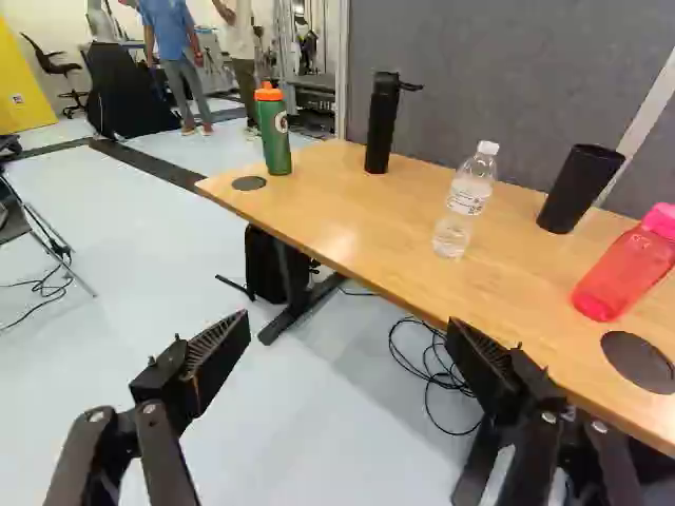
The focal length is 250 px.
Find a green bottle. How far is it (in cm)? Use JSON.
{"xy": [274, 133], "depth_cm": 64.1}
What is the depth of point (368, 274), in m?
0.42
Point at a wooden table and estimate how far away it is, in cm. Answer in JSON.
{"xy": [348, 217], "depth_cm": 55.9}
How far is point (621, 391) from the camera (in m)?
0.28
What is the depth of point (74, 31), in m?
3.62
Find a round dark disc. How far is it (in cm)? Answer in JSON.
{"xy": [249, 185], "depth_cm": 66.1}
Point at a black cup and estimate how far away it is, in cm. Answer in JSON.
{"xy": [579, 189], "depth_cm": 46.2}
